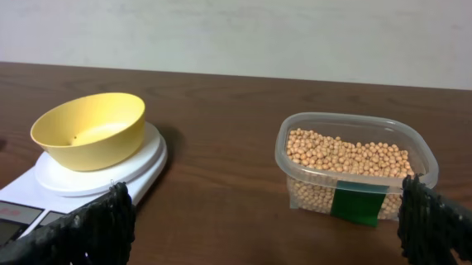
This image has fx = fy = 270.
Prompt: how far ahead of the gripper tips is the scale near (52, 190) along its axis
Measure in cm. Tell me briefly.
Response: Looks like 15.0 cm.

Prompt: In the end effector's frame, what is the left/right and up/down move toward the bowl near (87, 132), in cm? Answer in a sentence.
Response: The in-plane displacement from the gripper axis to the bowl near (87, 132) amounts to 22.9 cm to the left and 9.3 cm down.

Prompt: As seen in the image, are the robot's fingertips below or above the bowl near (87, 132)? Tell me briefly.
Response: In the image, the robot's fingertips are below the bowl near (87, 132).

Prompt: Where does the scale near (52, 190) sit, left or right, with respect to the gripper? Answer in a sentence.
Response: It's left for the scale near (52, 190).

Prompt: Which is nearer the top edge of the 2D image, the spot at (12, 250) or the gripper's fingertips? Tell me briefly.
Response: The gripper's fingertips are closer to the top edge than the spot at (12, 250).

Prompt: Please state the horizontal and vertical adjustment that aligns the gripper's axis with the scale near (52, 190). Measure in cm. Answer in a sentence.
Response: The alignment correction needed for the scale near (52, 190) in gripper coordinates is 22.4 cm to the left and 11.9 cm down.

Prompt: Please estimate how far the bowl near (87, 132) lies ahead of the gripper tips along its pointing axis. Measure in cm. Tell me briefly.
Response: Still 23.2 cm.

